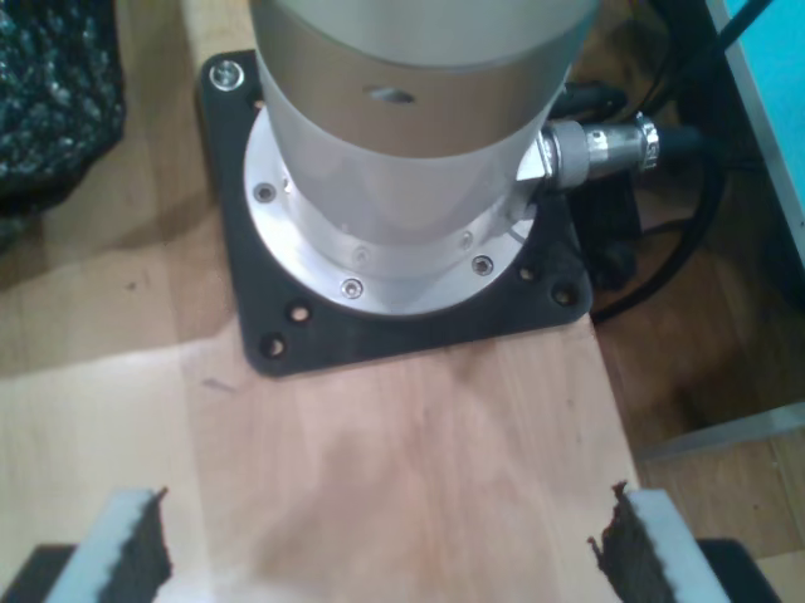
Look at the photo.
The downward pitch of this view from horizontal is 74 degrees.
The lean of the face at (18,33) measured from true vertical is 79 degrees.
